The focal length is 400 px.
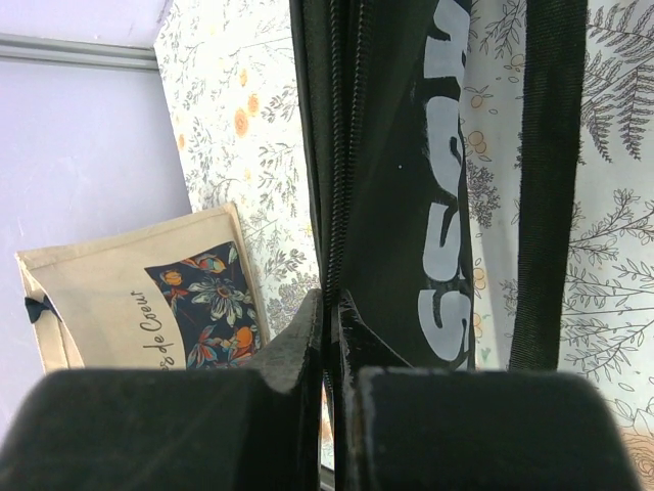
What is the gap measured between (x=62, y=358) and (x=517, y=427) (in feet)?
2.177

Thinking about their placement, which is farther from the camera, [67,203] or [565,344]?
[67,203]

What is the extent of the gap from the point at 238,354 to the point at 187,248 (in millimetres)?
154

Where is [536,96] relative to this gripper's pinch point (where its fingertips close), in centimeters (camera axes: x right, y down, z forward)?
(11.9, -10.7, 7.7)

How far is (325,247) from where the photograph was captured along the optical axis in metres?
0.126

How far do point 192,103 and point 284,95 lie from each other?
0.855 feet

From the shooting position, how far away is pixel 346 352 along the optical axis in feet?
0.288

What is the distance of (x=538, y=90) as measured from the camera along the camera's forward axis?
22.5cm

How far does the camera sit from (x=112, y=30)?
2.160 feet

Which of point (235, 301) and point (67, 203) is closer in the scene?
point (235, 301)

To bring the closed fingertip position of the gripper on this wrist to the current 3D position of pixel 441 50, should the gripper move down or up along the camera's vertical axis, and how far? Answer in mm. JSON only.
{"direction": "up", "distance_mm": 132}

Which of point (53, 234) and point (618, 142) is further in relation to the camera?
point (53, 234)

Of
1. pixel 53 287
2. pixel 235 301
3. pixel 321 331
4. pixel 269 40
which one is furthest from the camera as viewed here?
pixel 235 301

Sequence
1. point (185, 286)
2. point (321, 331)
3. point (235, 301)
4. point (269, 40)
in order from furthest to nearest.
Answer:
point (235, 301) → point (185, 286) → point (269, 40) → point (321, 331)

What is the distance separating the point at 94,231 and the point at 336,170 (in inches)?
26.42

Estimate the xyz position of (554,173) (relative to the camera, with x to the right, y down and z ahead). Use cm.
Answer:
(12.6, -4.3, 22.4)

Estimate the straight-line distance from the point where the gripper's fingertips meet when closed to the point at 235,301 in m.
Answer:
0.402

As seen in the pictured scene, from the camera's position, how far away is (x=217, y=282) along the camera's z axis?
517mm

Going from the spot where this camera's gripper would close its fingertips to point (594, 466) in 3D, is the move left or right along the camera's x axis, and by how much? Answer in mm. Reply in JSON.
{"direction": "right", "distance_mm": 21}

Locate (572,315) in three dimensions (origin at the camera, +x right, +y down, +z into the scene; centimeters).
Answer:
(15.0, 4.1, 24.6)

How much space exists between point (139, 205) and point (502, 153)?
2.091ft

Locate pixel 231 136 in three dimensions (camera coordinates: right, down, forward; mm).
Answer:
(-136, -155, 545)

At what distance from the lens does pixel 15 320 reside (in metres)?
0.584

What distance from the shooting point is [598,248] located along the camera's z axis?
0.228 meters

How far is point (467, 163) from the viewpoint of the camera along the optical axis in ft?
0.925

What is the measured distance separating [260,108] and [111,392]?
1.587 ft

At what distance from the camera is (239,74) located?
0.498 metres
